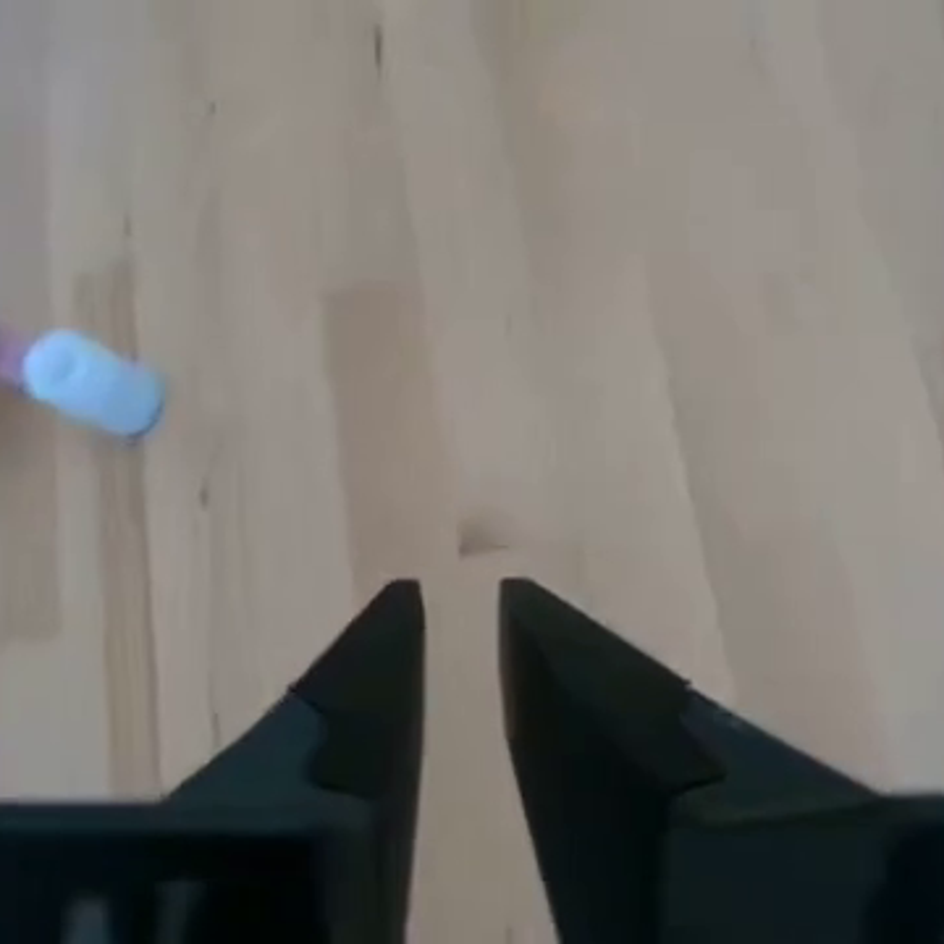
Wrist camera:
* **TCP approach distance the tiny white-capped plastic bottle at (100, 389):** 25.5 centimetres.
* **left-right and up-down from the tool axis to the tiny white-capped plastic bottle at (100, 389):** Left: 13.4 centimetres; down: 3.9 centimetres.
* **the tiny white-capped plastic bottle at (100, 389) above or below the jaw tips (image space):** Above.
